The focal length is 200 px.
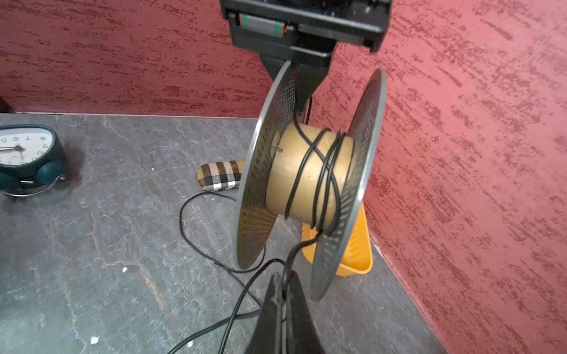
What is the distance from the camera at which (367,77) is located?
558 mm

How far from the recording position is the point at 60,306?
0.841 ft

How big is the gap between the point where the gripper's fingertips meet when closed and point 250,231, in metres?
0.07

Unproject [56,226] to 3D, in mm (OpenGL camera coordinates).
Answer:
(-338, -78, -301)

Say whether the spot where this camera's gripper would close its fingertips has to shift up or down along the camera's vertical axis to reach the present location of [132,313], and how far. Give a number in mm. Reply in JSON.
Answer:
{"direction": "down", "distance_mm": 137}

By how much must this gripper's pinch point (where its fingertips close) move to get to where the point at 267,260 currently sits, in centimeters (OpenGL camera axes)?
(-2.4, -12.1, -31.6)

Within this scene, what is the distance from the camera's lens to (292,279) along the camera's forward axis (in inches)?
3.45

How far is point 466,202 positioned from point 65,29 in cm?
85.2

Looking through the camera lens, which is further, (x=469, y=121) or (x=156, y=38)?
(x=156, y=38)

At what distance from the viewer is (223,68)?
56.8 centimetres

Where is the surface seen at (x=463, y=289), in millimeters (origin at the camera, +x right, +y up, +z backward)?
(415, -250, -450)

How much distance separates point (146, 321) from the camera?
0.28 metres

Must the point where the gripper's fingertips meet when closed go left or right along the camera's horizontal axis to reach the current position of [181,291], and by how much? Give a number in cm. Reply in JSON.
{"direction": "left", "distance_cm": 15.7}

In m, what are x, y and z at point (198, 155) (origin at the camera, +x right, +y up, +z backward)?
(-0.201, 0.037, -0.495)

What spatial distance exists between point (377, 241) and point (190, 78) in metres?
0.69

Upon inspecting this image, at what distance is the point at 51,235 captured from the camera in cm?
29.2

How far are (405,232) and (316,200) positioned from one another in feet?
1.61

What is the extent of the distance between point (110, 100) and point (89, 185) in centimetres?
24.5

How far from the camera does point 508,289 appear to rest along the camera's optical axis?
394 millimetres

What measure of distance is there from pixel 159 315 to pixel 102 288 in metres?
0.09

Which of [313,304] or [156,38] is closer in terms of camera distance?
[313,304]

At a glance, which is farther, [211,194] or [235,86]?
[235,86]

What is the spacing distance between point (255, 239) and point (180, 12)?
0.49 m

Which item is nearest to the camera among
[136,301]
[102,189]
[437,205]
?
[136,301]

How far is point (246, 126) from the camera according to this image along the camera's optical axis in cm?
64.8

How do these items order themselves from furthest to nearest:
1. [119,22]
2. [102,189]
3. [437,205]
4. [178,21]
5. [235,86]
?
[235,86], [437,205], [178,21], [119,22], [102,189]

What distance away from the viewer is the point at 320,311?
39.6 cm
